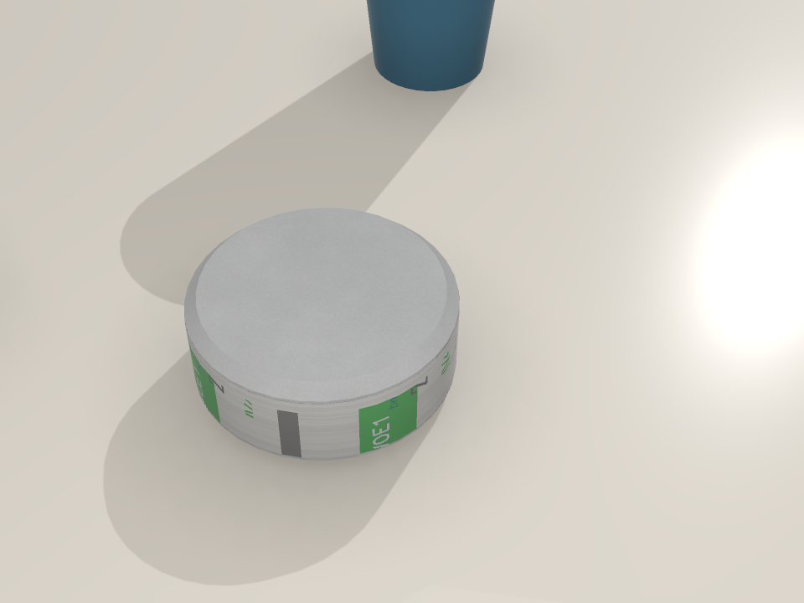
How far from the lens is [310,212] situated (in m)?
0.369

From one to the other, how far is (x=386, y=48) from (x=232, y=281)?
0.171 metres

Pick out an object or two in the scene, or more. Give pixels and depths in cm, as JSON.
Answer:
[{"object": "can", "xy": [322, 332], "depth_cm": 33.0}]

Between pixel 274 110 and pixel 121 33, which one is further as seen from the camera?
pixel 121 33

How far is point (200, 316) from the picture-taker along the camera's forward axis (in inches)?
13.15

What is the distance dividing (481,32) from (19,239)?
0.205 m

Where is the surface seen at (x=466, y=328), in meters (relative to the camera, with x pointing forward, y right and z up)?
(0.380, 0.022, -0.009)

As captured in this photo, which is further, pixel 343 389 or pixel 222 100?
pixel 222 100

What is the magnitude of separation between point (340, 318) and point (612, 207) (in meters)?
0.142

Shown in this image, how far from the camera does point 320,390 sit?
31.6cm

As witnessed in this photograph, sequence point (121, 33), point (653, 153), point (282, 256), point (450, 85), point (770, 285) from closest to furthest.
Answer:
1. point (282, 256)
2. point (770, 285)
3. point (653, 153)
4. point (450, 85)
5. point (121, 33)

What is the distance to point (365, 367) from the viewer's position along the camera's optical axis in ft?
1.050

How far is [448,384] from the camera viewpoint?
351 mm

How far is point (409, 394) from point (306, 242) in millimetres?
64

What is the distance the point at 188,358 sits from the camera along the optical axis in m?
0.369

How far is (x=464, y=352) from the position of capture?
0.373m

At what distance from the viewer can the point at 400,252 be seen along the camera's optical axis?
355mm

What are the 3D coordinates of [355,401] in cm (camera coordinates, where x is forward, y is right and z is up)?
(31.8, -1.3, -2.8)
